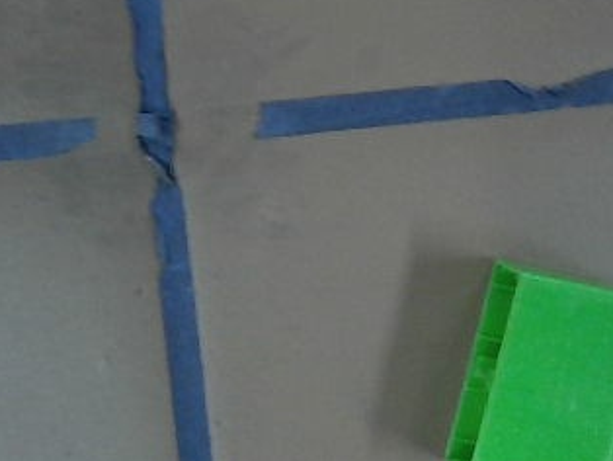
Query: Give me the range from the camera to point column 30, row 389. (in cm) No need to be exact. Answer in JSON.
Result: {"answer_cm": 27}
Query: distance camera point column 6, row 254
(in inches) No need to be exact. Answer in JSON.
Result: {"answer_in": 10}
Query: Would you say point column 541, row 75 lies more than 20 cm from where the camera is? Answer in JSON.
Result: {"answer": true}
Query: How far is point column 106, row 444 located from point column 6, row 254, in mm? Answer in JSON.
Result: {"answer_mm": 63}
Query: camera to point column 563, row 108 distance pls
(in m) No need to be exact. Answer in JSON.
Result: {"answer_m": 0.26}
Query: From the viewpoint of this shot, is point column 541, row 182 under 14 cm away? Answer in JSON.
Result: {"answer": false}
